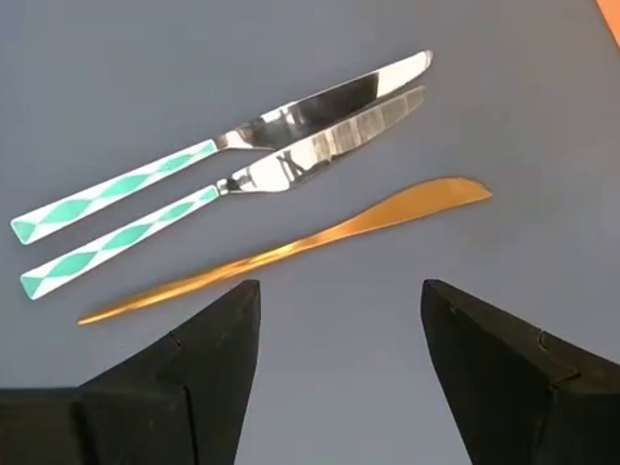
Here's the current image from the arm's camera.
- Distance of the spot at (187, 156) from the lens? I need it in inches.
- 8.5 inches.
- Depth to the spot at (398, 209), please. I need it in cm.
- 19.9 centimetres.
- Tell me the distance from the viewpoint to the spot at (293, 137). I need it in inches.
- 8.1 inches.
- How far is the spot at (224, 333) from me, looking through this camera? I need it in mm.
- 74 millimetres.
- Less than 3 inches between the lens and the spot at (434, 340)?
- No.
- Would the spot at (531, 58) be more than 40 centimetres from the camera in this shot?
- No.
